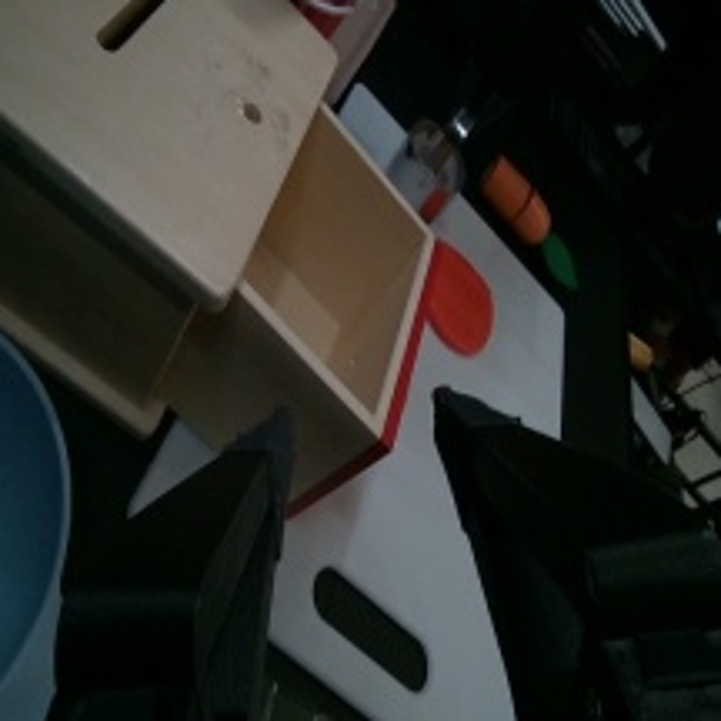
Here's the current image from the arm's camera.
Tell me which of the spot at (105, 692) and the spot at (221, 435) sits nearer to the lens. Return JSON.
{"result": "spot at (105, 692)"}
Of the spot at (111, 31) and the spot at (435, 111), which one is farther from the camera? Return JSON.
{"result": "spot at (435, 111)"}
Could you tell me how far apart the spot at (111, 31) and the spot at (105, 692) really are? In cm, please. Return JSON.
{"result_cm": 22.2}
